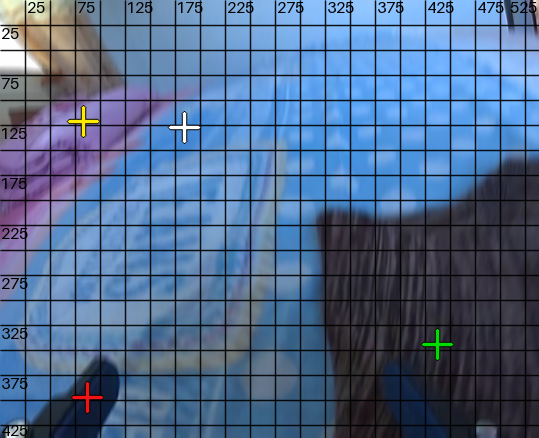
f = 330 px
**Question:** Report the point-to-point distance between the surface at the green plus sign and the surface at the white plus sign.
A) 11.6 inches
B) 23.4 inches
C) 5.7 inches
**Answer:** B

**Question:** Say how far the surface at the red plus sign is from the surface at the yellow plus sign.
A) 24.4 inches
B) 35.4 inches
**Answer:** B

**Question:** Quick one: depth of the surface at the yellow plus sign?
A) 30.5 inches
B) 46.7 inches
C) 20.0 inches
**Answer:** A

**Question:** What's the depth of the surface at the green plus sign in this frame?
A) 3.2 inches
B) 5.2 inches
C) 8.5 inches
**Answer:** B

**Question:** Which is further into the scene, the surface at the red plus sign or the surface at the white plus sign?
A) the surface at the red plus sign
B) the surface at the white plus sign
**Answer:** B

